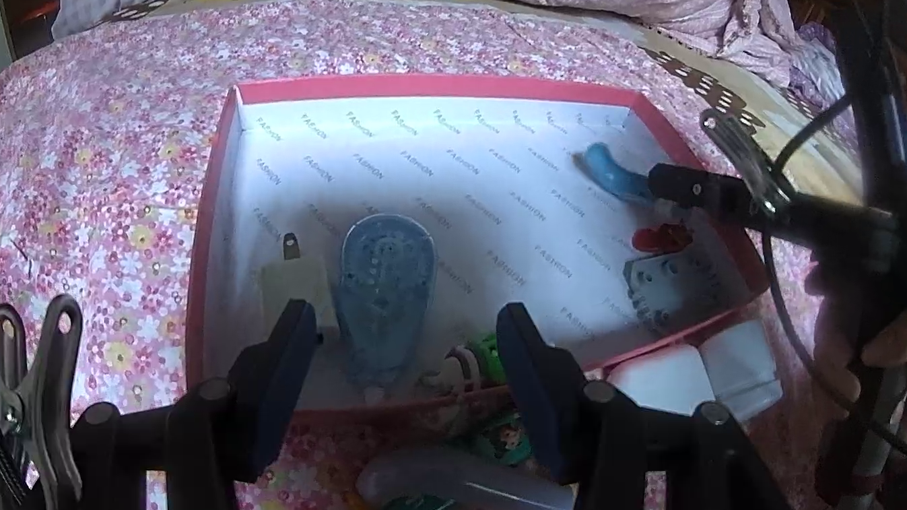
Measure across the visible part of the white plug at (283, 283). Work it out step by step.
Physical size ≈ 2.6 cm
Endpoints: (259, 287), (327, 278)
Size in pixels = √((327 - 259)² + (287 - 278)²) = 69 px
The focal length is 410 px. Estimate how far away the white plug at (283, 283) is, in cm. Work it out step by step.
Distance = focal length × physical size / size in pixels = 410 × 2.6 / 69 = 15.4 cm
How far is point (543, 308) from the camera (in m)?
0.179
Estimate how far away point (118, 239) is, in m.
0.172
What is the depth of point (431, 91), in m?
0.245
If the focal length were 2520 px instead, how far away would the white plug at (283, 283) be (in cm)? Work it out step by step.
Distance = focal length × physical size / size in pixels = 2520 × 2.6 / 69 = 95.0 cm
